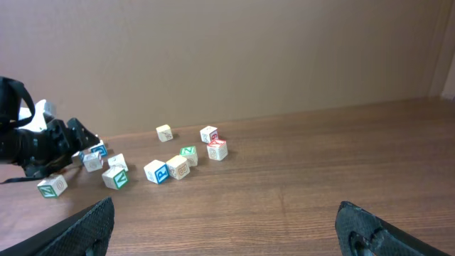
To bring the white cube at <52, 185> to the green-faced cube at <188, 153>, should the robot move it toward the left or the right side of the image? right
Is the pale wooden cube at <217, 146> over 0.82 inches wide? (Y/N) Y
Measured from the camera's view, what's the offset of the white cube at <52, 185> from the pale wooden cube at <217, 146> in left/right, up/down and forward/back? left by 11.9 inches / down by 2.7 inches / back by 1.6 inches
